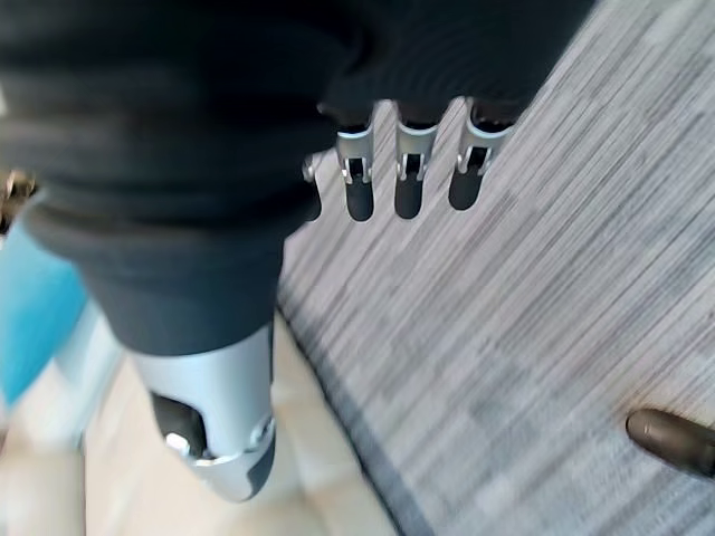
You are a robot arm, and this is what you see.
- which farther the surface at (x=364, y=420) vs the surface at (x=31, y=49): The surface at (x=364, y=420).
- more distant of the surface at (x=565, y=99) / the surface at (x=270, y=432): The surface at (x=565, y=99).
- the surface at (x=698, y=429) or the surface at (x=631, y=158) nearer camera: The surface at (x=698, y=429).
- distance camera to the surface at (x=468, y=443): 0.661 metres.
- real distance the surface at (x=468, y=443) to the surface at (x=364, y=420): 0.248 metres.
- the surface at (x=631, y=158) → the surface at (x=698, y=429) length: 0.410 metres.
